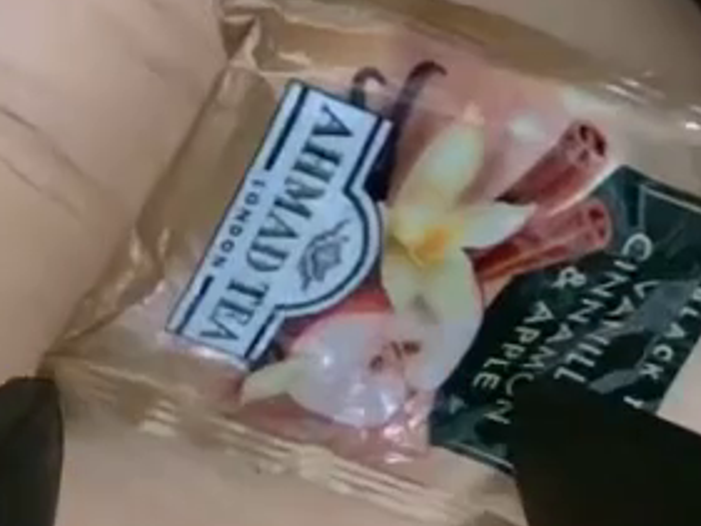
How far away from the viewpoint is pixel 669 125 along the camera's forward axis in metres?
0.087

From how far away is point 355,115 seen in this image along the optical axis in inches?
3.24

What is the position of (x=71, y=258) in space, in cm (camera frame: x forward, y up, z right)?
(9.0, 0.1, -3.2)

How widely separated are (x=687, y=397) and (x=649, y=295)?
16mm

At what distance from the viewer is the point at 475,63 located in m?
0.082

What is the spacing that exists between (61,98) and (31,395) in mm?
34

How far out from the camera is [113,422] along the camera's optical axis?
95 mm

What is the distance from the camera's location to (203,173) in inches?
3.30

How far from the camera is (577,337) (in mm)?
95

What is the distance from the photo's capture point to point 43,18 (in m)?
0.080

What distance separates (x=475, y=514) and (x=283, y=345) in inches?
1.27

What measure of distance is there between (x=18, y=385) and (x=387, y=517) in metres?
0.049

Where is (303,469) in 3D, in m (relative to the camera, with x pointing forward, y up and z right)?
(0.095, -0.024, -0.006)

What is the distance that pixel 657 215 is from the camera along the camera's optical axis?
0.090 meters
